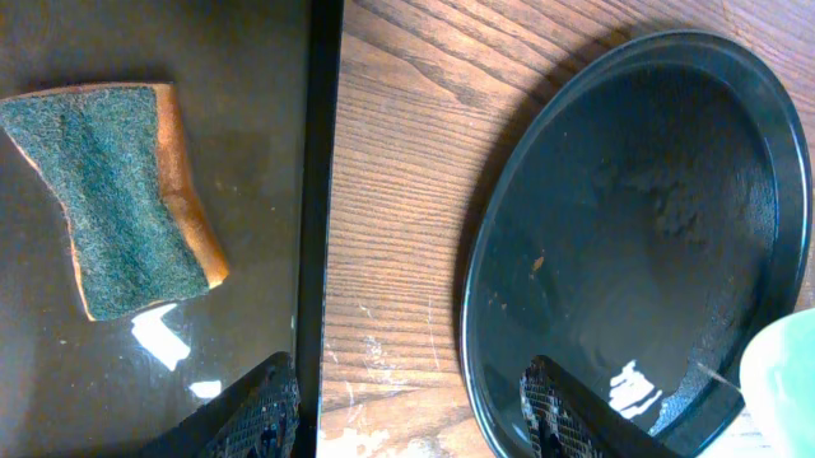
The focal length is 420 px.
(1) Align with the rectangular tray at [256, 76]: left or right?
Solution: Left.
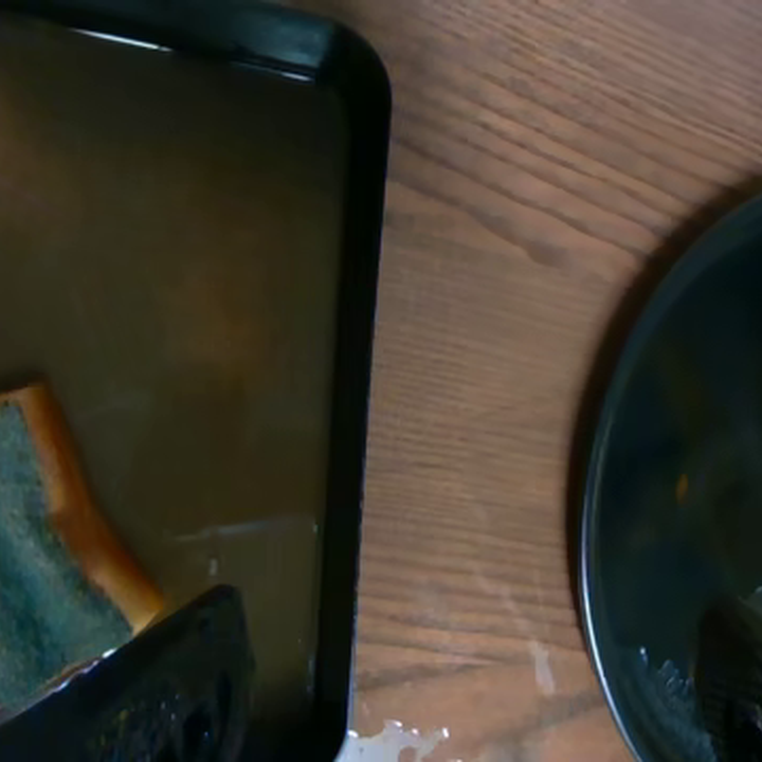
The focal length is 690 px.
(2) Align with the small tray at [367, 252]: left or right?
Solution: Left.
